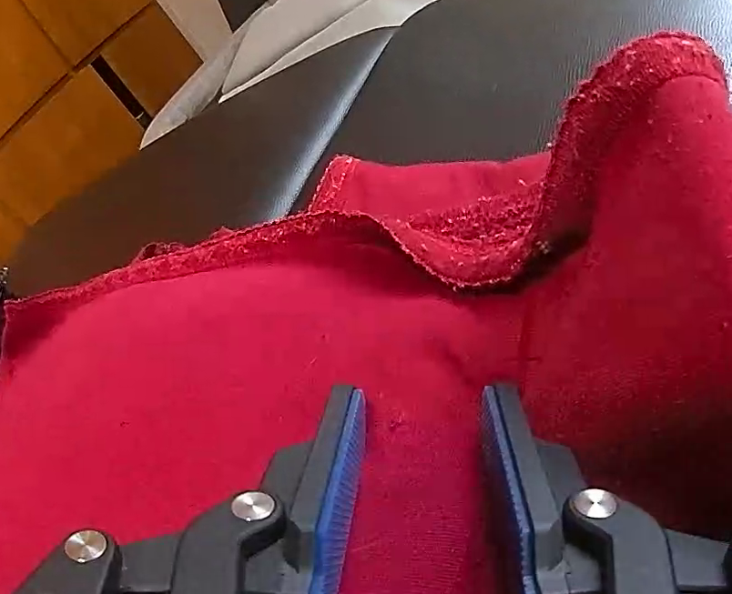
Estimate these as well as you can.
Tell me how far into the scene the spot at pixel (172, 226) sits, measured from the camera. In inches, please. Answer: 16.9 inches.
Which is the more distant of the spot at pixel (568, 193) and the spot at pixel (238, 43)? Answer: The spot at pixel (238, 43).
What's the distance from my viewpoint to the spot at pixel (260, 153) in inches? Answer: 16.5 inches.
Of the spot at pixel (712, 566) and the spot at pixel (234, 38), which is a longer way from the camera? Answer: The spot at pixel (234, 38).
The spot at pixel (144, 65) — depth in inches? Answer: 53.3 inches.
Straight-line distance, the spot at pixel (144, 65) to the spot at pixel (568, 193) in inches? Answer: 59.5 inches.
